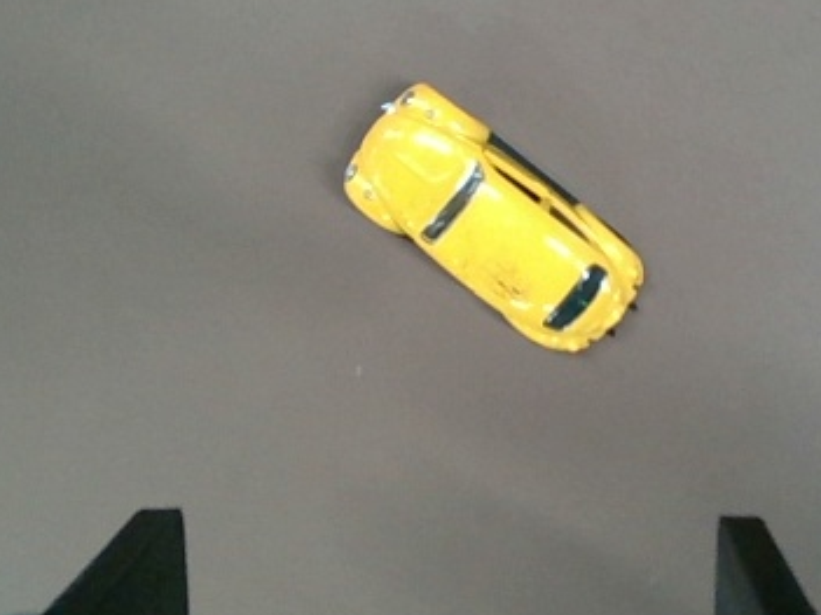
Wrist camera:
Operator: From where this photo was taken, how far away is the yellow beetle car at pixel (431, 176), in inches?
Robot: 11.4 in
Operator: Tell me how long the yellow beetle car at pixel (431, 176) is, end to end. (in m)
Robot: 0.105 m
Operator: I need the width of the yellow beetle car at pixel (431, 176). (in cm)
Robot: 4.5 cm
